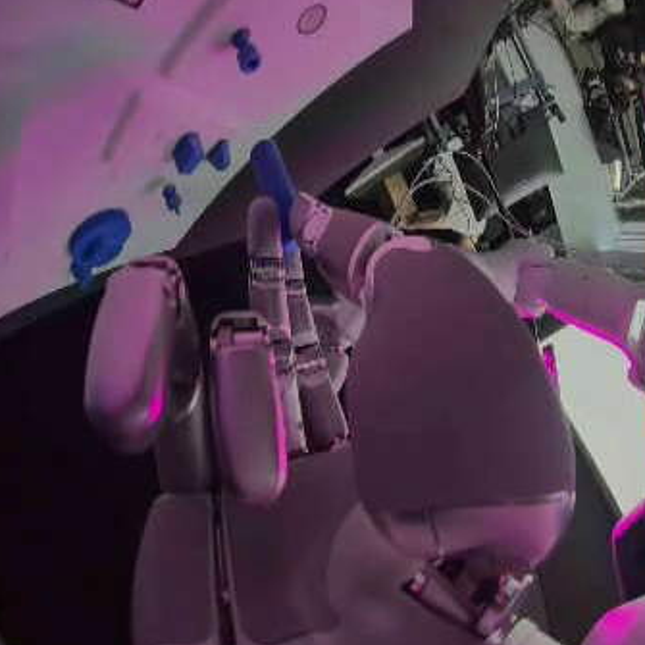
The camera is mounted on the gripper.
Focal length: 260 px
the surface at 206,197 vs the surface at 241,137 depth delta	7.6 cm
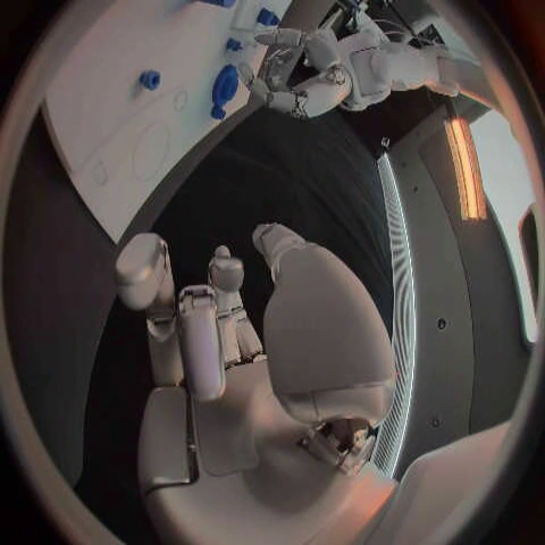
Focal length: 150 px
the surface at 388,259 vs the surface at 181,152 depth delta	151.2 cm
